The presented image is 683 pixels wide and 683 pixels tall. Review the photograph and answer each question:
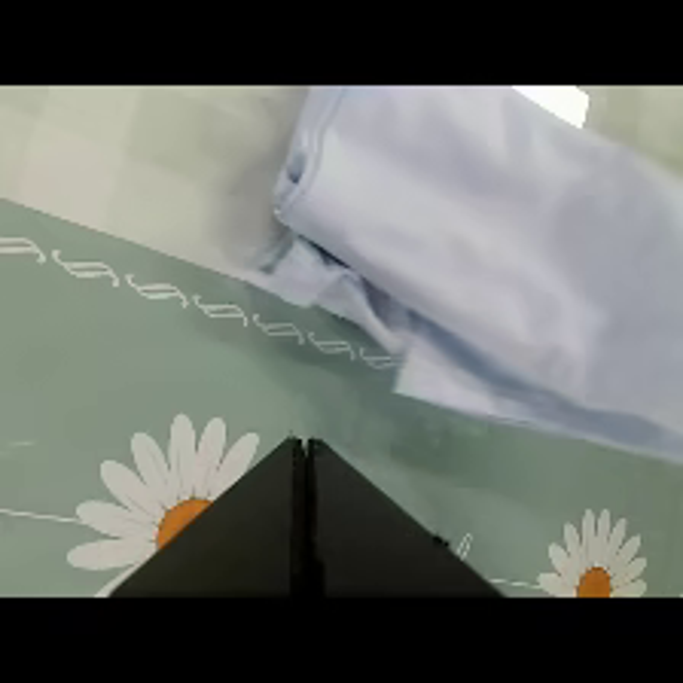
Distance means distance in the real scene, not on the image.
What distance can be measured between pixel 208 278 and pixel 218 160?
6.0cm

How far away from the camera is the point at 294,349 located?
1.289ft

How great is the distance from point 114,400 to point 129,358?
2.1 centimetres

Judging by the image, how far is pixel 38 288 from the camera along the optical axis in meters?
0.325

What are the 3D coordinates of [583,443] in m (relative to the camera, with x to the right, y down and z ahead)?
(0.186, 0.063, 0.513)

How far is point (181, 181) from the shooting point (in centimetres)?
36.0

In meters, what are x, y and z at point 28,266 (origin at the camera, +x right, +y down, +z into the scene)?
(-0.128, -0.038, 0.323)

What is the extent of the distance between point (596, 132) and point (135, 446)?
0.386 metres

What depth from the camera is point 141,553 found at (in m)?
0.350

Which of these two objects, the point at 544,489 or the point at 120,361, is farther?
the point at 544,489

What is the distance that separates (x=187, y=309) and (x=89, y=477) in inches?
3.62

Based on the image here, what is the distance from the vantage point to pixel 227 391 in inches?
14.67

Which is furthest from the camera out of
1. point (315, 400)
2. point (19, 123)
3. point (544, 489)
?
point (544, 489)

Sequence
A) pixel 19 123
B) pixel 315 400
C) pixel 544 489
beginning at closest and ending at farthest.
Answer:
1. pixel 19 123
2. pixel 315 400
3. pixel 544 489

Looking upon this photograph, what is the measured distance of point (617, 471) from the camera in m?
0.532

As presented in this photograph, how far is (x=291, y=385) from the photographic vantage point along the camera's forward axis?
0.392 metres

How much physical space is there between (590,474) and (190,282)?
12.66 inches

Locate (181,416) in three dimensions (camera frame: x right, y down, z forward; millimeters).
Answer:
(-67, 31, 360)

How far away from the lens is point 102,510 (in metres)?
0.340

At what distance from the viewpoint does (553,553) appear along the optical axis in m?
0.499

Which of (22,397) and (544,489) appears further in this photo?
(544,489)

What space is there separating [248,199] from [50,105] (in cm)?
10.3

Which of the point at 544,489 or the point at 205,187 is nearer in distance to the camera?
the point at 205,187
